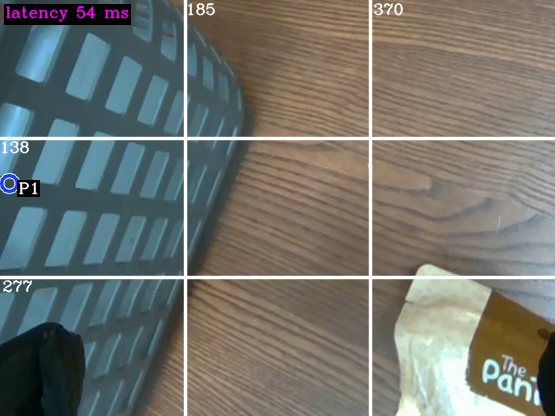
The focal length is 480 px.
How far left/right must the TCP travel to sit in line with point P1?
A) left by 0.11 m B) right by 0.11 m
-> A) left by 0.11 m
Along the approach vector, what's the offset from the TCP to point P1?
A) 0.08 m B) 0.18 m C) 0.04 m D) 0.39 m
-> A) 0.08 m
